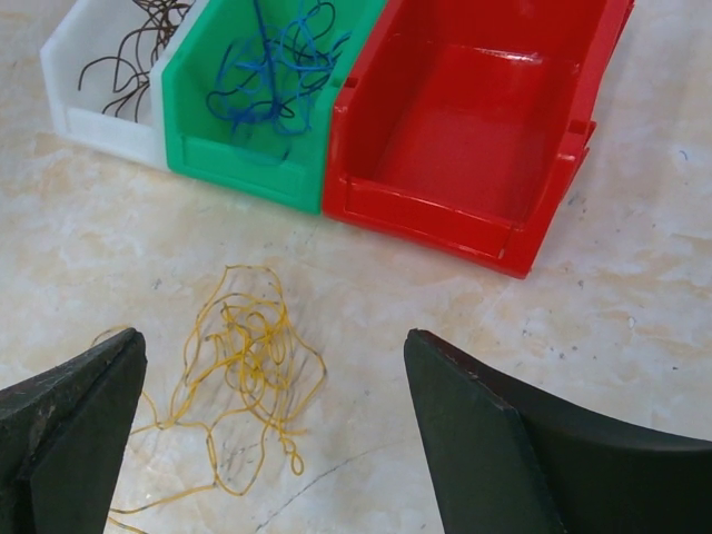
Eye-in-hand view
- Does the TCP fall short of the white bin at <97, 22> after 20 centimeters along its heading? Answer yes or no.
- yes
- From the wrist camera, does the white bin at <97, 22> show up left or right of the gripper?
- left
